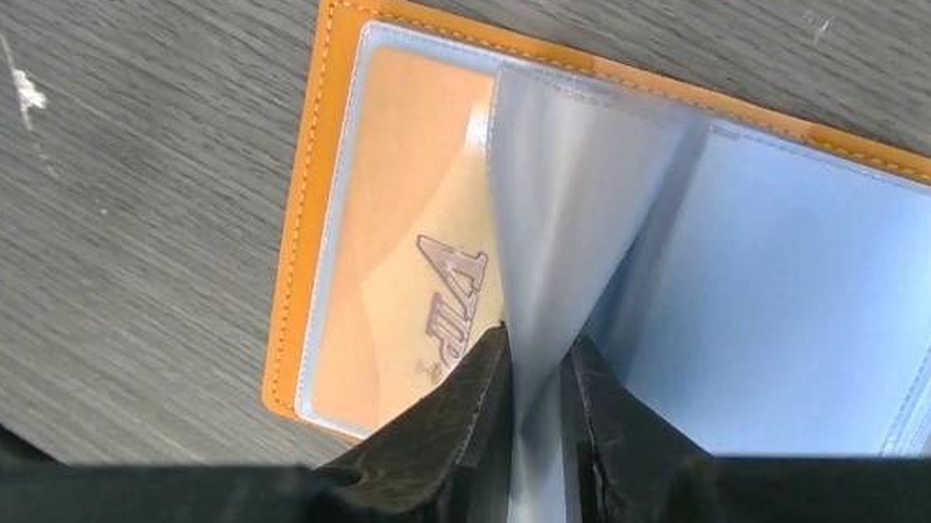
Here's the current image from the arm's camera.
[request] gripper has to go left to reach the gold credit card seen at (413, 300)?
1: Yes
2: No
[reply] 1
